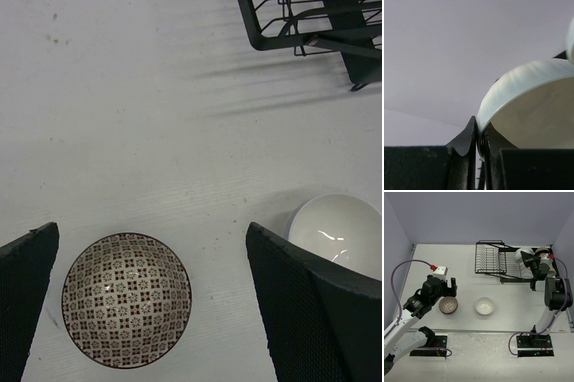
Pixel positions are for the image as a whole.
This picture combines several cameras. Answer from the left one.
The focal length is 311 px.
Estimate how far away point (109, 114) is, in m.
0.384
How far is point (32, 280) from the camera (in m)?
0.122
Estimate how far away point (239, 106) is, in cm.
40.3
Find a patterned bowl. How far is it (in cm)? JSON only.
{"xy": [126, 298], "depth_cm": 32.4}
